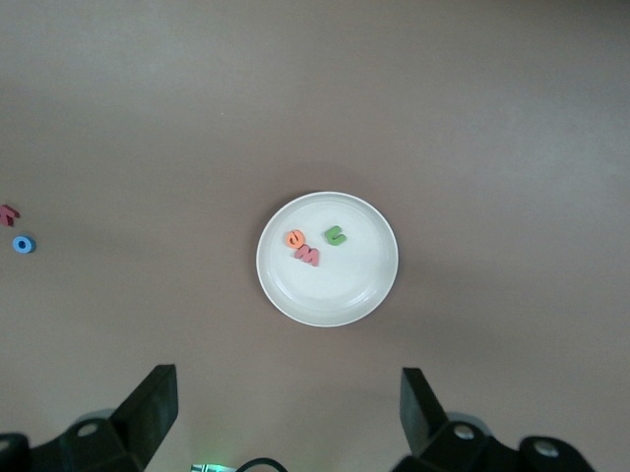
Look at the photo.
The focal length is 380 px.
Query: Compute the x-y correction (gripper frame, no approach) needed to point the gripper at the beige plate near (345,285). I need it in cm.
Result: right by 5.5 cm, down by 5.7 cm
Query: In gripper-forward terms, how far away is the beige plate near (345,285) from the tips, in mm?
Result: approx. 394 mm
